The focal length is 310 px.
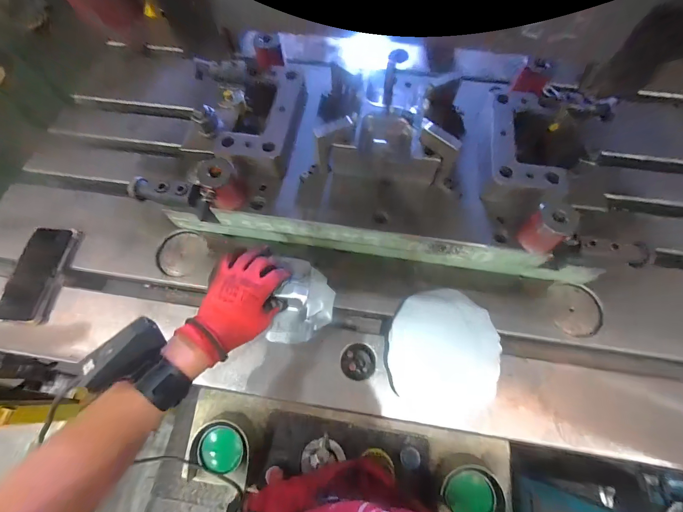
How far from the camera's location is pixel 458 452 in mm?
479

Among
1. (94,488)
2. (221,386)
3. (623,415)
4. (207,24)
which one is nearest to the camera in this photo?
(94,488)

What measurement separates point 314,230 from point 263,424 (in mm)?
323

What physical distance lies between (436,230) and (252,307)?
0.289 meters

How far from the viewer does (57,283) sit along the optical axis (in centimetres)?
51.4

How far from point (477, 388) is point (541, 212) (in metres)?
0.254

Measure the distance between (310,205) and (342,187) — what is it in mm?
55

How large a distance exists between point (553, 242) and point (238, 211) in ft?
1.420

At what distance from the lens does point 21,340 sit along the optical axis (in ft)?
1.581

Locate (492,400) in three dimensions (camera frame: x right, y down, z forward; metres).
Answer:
(0.209, 0.200, 0.435)

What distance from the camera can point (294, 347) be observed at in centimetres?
47.2

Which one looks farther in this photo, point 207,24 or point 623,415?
point 623,415

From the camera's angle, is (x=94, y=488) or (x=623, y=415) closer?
(x=94, y=488)

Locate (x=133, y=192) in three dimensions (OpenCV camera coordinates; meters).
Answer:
(-0.323, -0.099, 0.487)

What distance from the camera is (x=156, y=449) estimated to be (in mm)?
1175

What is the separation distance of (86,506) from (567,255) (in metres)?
0.614

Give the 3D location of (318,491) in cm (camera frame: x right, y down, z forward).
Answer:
(-2.7, 27.5, 36.7)

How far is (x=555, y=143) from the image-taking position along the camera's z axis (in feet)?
1.806

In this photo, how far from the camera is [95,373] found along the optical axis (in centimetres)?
28.4

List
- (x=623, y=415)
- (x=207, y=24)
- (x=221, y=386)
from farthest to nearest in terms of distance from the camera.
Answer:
(x=623, y=415), (x=221, y=386), (x=207, y=24)

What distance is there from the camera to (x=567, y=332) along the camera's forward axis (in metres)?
0.486

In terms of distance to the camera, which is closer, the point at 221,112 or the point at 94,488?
the point at 94,488

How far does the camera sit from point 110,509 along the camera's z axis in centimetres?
112.8
